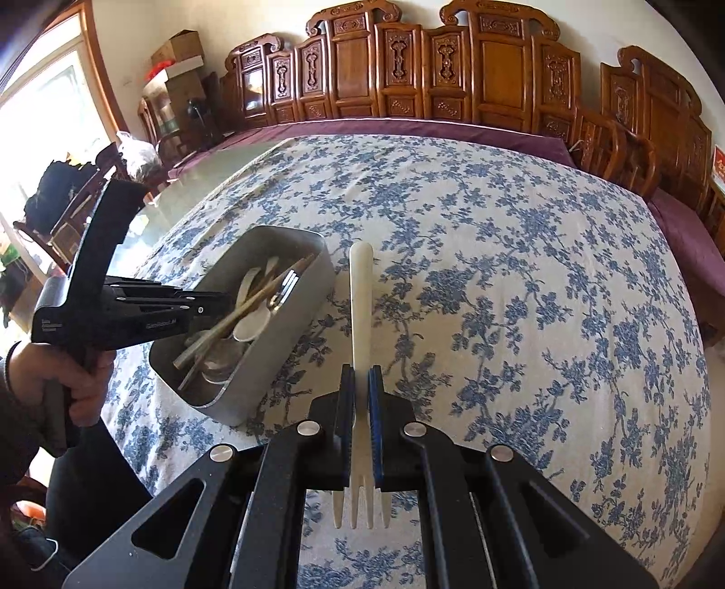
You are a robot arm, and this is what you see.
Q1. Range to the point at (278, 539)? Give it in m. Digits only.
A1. 0.038

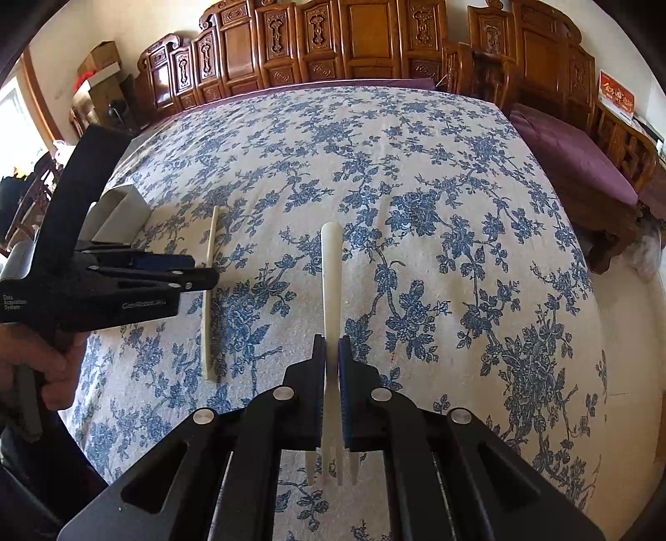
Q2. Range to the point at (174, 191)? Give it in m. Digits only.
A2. 0.321

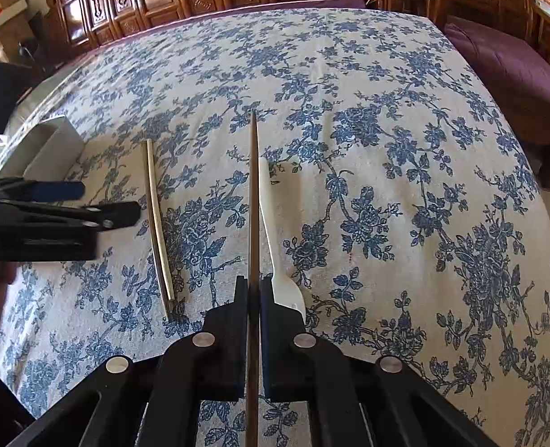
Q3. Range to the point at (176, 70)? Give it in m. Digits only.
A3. 0.386

